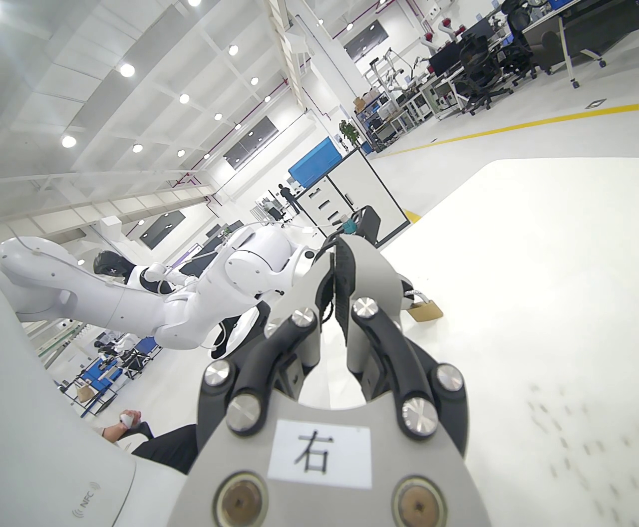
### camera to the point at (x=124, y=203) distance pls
Estimated at 5.64m.

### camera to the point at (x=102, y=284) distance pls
Estimated at 0.45m.

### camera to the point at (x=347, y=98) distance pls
Estimated at 6.00m.

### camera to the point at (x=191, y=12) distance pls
Estimated at 3.43m.

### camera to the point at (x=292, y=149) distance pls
Estimated at 6.68m.

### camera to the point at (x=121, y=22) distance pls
Estimated at 2.77m.

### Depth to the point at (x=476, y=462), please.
Estimated at 0.20m.

